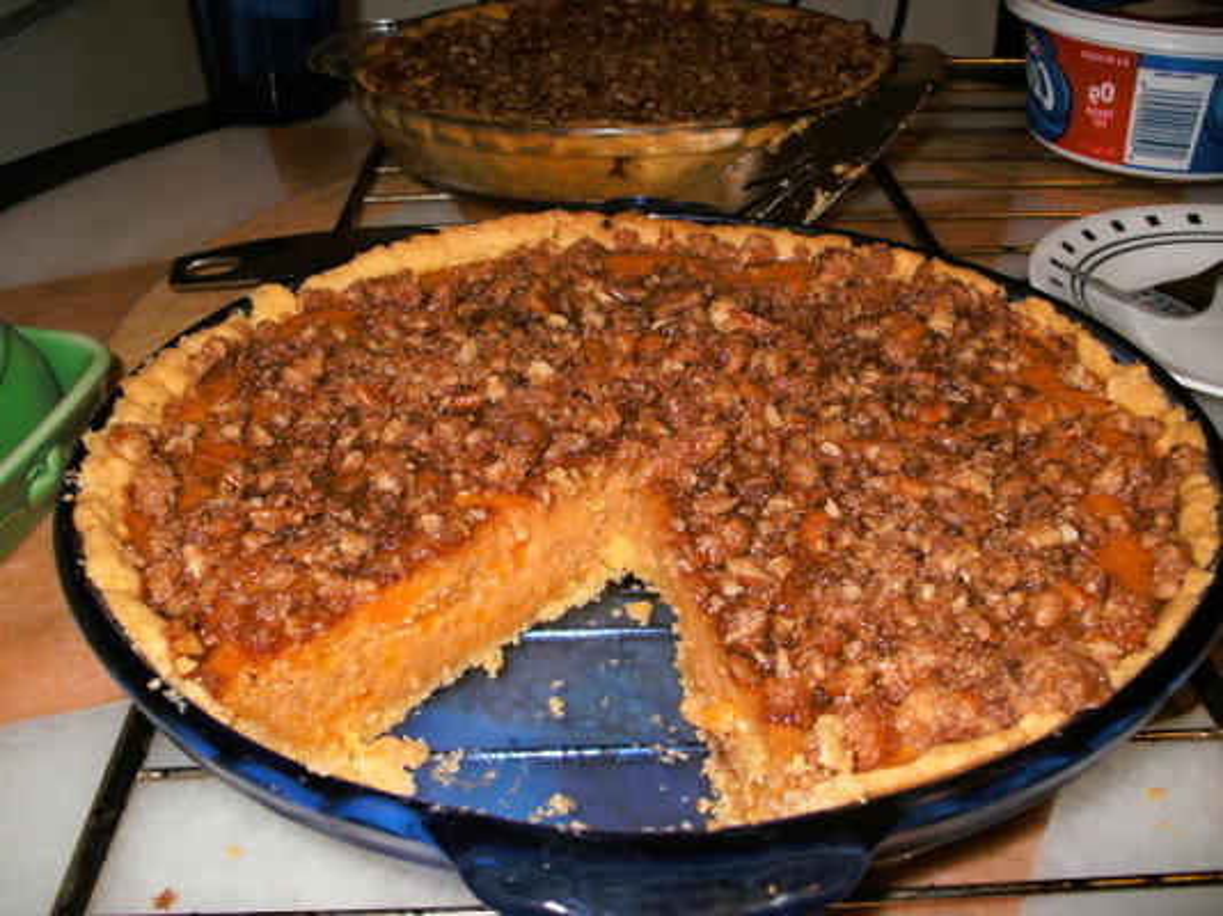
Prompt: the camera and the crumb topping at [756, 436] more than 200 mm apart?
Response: yes

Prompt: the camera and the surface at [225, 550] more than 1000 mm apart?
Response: no

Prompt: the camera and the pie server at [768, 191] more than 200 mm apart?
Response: yes

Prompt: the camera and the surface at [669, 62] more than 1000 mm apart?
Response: no

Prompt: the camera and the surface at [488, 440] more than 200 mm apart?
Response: yes

